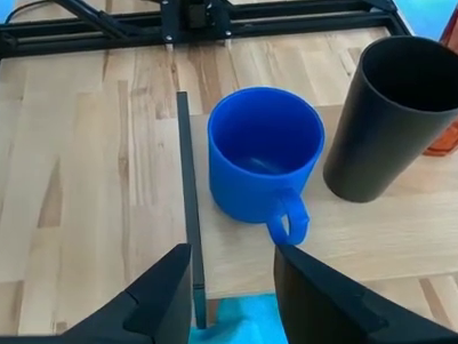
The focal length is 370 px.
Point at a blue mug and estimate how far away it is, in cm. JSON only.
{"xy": [265, 125], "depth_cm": 32.0}
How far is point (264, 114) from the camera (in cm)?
31.1
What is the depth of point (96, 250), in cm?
48.5
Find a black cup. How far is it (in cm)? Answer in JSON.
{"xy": [415, 81], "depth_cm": 28.2}
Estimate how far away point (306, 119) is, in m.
0.290
